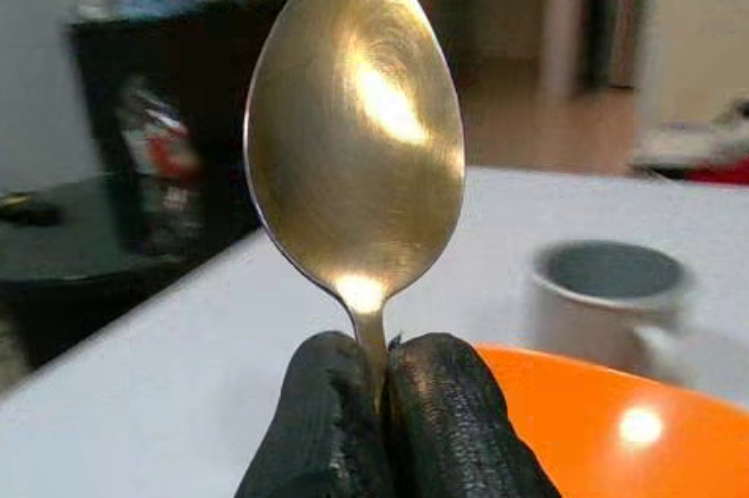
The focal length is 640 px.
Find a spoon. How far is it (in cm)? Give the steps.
Position in the image: (354, 137)
Edge pixels: (251, 192), (463, 162)
Size in the image = sqrt((463 - 251)^2 + (192 - 162)^2) = 214 px
Real size ≈ 4.0 cm
Depth = focal length * real size / size in the image = 640 * 4.0 / 214 = 12.0 cm
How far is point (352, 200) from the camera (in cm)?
11.4
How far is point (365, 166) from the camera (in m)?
0.114
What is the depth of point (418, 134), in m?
0.118
